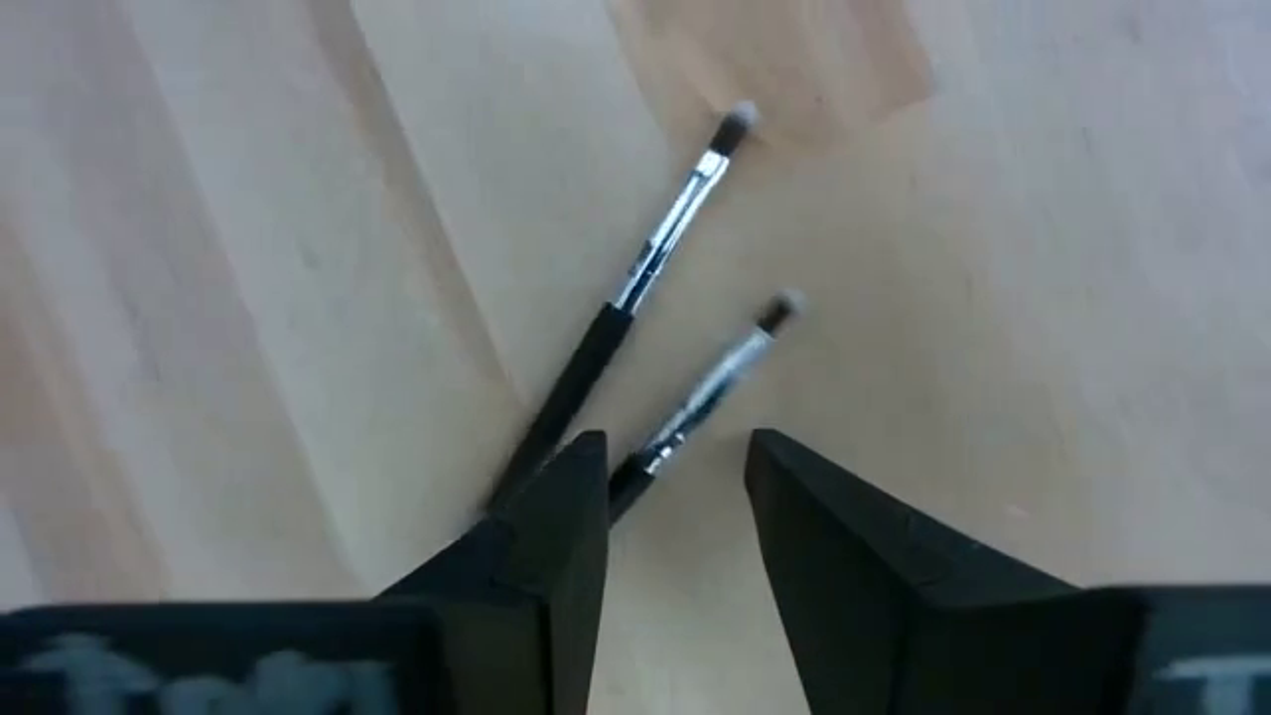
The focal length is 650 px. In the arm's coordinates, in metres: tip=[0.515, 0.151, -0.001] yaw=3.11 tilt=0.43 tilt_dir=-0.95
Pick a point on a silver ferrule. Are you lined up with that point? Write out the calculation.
Silver ferrule: pixel (711, 165)
Spot straight below the gripper: (694, 459)
Gap right in the image ≈ 0.002 m
Gap up in the image ≈ 0.049 m
Image right, in the arm's axes = (cos(yaw), sin(yaw)) = (cos(3.11), sin(3.11)) = (-1.000, 0.032)
Image up, in the arm's axes = (-sin(yaw), cos(yaw)) = (-0.032, -1.000)
Move = gap right × image right + gap up × image up = 0.002 × (-1.000, 0.032) + 0.049 × (-0.032, -1.000) = (-0.004, -0.049) m
New position = tip + move = (0.515, 0.151) + (-0.004, -0.049) = (0.511, 0.102) m
Distance to move = √((-0.004)² + (-0.049)²) = 0.049 m
Lined up (within 0.02 m)? 0.049 ≥ 0.02, so no
